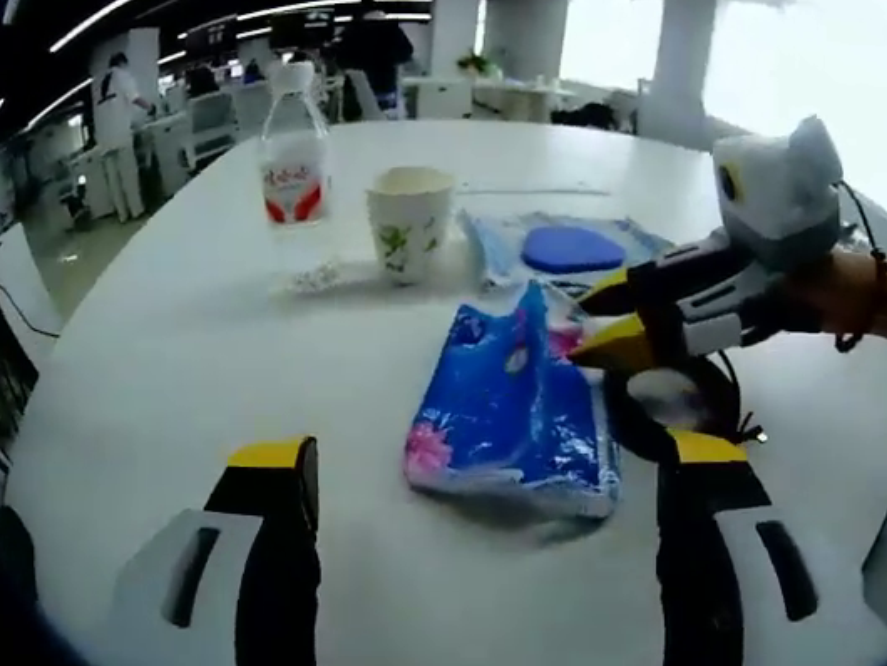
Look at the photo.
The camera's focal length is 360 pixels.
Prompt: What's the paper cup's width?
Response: Close to 2.3 inches.

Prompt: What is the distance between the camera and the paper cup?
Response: The camera is 9.7 inches from the paper cup.

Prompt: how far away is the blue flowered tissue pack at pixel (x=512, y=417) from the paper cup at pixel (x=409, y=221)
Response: They're about 5.9 inches apart.

